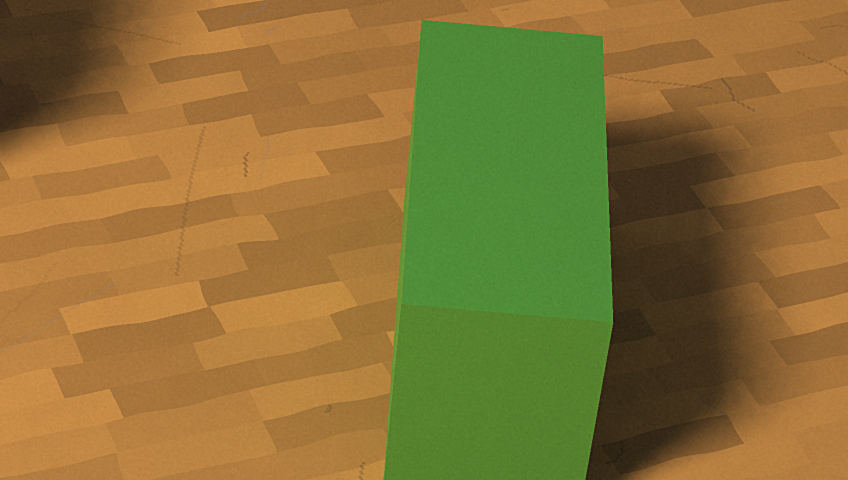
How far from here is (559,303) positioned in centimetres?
46.0

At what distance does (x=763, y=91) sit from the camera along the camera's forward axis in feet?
2.02

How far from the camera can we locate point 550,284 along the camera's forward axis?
46.4 centimetres

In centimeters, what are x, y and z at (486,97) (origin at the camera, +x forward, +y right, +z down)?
(51.2, 1.4, -3.2)

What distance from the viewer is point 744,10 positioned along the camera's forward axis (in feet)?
2.12

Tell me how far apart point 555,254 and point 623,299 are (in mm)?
77

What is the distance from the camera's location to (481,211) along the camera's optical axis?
1.578 feet

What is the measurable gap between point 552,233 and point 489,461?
50 millimetres

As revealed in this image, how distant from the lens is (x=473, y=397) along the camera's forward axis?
18.56 inches

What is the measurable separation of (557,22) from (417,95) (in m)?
0.13

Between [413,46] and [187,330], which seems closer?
[187,330]

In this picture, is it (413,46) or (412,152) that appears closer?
(412,152)

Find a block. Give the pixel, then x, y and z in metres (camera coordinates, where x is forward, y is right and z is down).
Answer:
(502, 258), at (0.470, 0.016, 0.004)

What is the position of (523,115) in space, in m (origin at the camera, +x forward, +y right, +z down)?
(0.508, 0.022, -0.027)

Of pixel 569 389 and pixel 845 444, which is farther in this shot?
pixel 845 444

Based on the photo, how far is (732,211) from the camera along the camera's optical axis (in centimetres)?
57.5

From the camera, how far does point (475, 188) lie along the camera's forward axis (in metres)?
0.49

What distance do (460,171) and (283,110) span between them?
0.368ft
